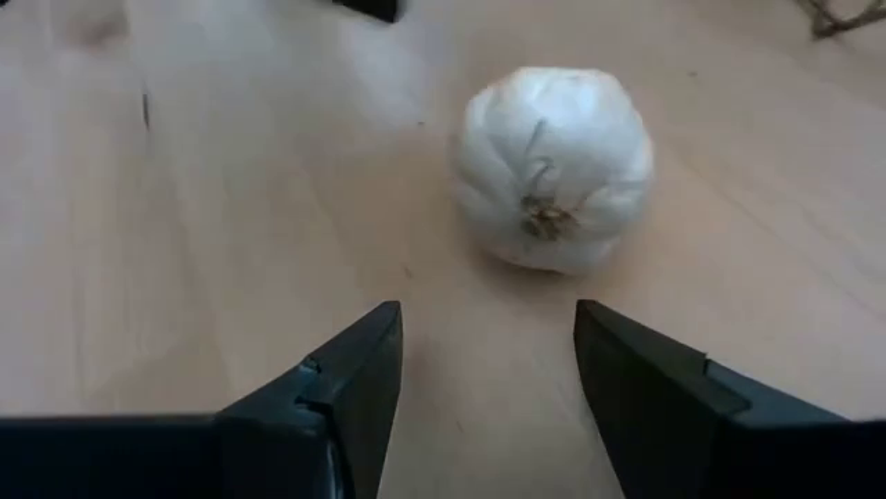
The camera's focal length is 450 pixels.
Quick one: in the hand's frame, is the garlic bulb at pixel (555, 144) up or down from the tool line, and how far? Reply in plain English.
According to the wrist camera, the garlic bulb at pixel (555, 144) sits relative to the claw's center line at 4 cm up.

Determine the left-right offset of the garlic bulb at pixel (555, 144) from the fingertips. Reply in plain English.
I need to move sideways to line up with the garlic bulb at pixel (555, 144), and the move is 1 cm right.

